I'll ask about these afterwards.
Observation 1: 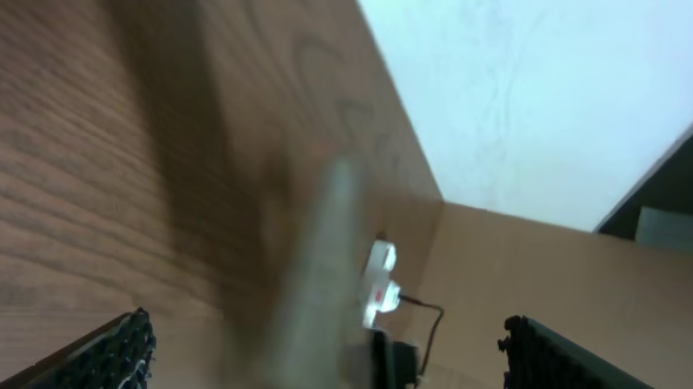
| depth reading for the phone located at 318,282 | 491mm |
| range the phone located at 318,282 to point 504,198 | 580mm |
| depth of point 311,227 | 442mm |
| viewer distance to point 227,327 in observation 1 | 343mm |
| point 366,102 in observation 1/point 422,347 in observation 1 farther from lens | Point 422,347 in observation 1 |
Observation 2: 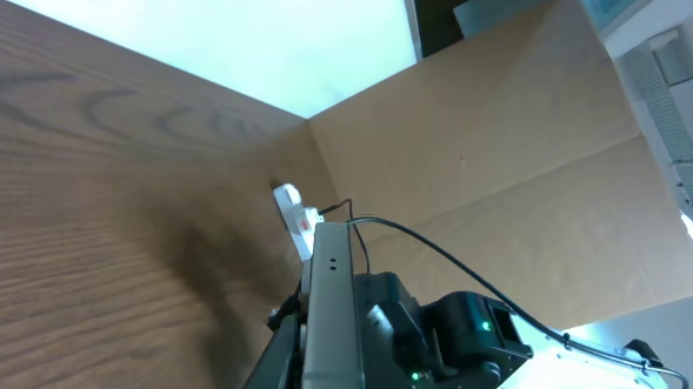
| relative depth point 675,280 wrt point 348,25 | 228mm |
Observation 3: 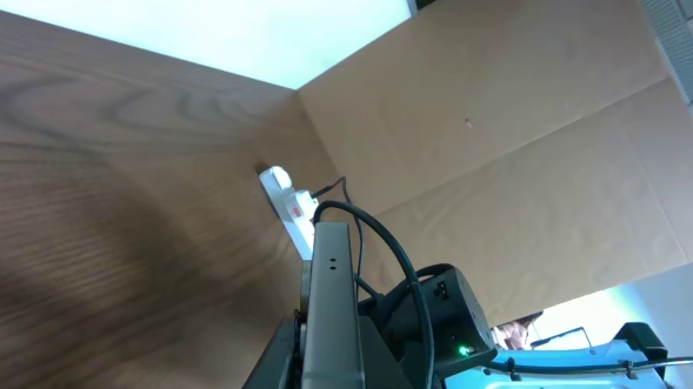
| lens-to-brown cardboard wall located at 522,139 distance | 930mm |
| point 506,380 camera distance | 302mm |
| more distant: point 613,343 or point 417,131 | Point 417,131 |
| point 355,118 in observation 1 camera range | 481mm |
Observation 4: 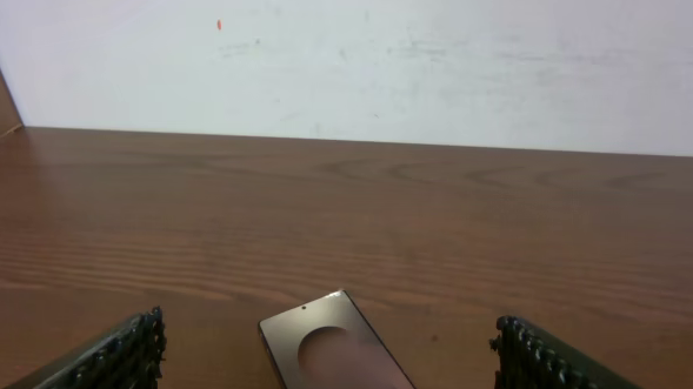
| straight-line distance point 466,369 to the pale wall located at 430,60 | 414mm |
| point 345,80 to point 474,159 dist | 226mm |
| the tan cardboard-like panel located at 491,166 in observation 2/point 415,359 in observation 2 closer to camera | Point 415,359 in observation 2 |
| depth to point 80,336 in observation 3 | 282mm |
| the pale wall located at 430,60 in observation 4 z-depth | 541mm |
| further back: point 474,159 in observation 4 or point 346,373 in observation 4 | Point 474,159 in observation 4 |
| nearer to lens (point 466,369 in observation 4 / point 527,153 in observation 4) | Point 466,369 in observation 4 |
